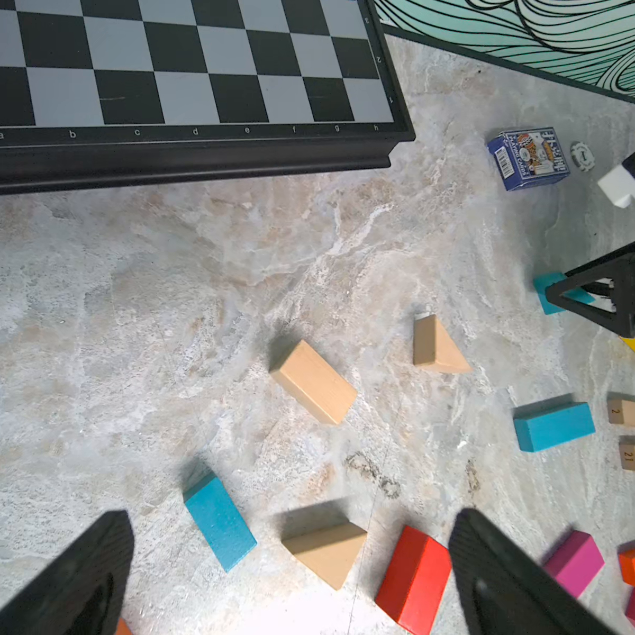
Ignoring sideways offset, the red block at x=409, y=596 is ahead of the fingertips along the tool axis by 8.1 centimeters.
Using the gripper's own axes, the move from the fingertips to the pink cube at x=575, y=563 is 25.9 centimeters right, 23.6 centimeters down and 13.1 centimeters forward.
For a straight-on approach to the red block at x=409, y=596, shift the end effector 8.6 centimeters right and 18.7 centimeters down.
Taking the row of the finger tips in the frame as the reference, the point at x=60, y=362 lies above it.
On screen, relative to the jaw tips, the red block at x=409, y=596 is lower.
